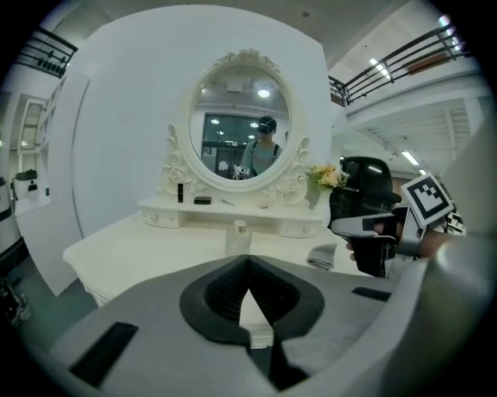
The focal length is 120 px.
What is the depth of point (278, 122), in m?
0.472
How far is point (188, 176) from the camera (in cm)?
44.9
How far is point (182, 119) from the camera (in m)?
0.404
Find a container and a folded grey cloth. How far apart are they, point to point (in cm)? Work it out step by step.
Container: pixel (241, 237), depth ≈ 26.6 cm
Folded grey cloth: pixel (321, 255), depth ≈ 27.5 cm
Gap in the image plane ≈ 23.1 cm
Depth gap = 27.5 - 26.6 = 0.9 cm
Distance = √(gap in the image plane² + depth gap²) = √(23.1² + 0.9²) = 23.1 cm
